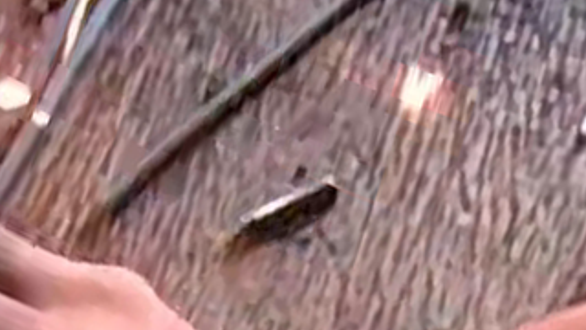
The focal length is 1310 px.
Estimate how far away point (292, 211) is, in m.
0.754
